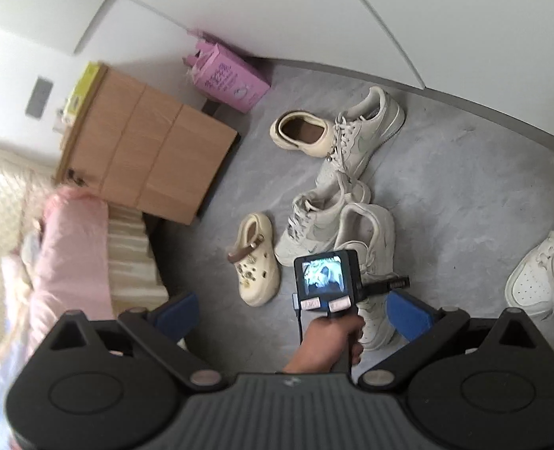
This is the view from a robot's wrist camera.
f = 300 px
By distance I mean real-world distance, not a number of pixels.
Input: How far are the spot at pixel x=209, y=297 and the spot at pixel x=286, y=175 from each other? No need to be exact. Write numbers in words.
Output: forty-nine centimetres
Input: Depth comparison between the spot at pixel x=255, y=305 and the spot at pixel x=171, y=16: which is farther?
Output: the spot at pixel x=171, y=16
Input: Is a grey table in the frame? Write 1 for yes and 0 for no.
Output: 0
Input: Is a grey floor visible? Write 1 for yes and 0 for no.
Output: 1
